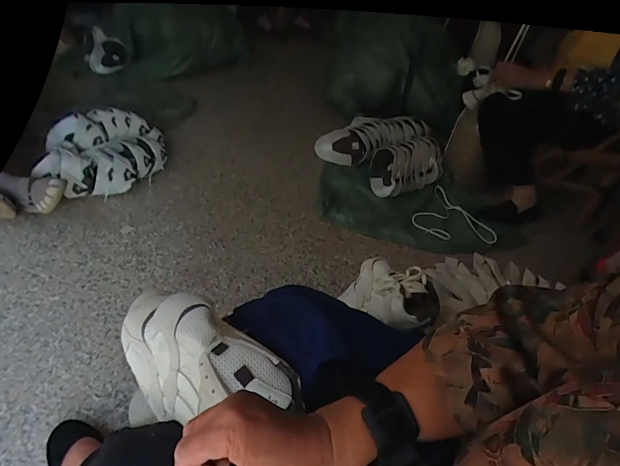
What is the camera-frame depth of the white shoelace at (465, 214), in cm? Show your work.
Opposite edges: (433, 189), (497, 242)
Real size across the view ≈ 29.1 cm
Size in the image = sqrt((497 - 433)^2 + (242 - 189)^2) = 83 px
Focal length ≈ 380 px
Distance from the camera = focal length * real size / size in the image = 380 * 29.1 / 83 = 133.2 cm
